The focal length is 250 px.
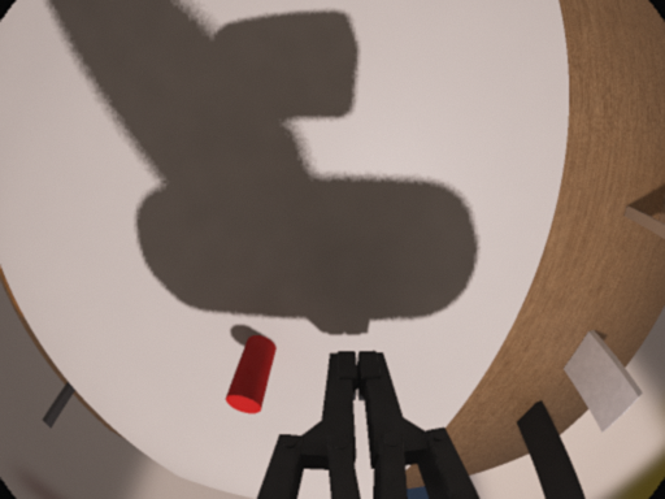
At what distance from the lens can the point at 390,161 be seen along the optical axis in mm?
90

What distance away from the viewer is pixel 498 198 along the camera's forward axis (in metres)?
0.093

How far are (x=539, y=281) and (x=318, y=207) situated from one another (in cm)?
119.8

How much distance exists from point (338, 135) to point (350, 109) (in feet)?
0.036

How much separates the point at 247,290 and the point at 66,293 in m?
0.198

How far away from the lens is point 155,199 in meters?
0.097

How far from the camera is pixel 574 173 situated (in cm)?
62.9

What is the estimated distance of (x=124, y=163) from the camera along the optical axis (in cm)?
8.8

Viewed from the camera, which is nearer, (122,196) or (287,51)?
(287,51)

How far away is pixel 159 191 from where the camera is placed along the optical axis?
3.75 inches

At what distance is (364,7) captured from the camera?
6.2 centimetres

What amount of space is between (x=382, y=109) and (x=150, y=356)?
225 millimetres

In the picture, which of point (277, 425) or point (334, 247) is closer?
point (334, 247)

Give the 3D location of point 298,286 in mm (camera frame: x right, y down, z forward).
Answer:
(-16, 17, 114)

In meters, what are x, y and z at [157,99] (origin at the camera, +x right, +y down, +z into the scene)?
(-0.076, -0.066, 0.077)

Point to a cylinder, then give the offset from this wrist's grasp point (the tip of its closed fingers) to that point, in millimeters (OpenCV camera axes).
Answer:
(252, 374), offset (-49, 8, 0)

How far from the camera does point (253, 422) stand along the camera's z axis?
18.3 centimetres

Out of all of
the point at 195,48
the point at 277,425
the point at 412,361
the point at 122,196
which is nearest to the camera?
the point at 195,48
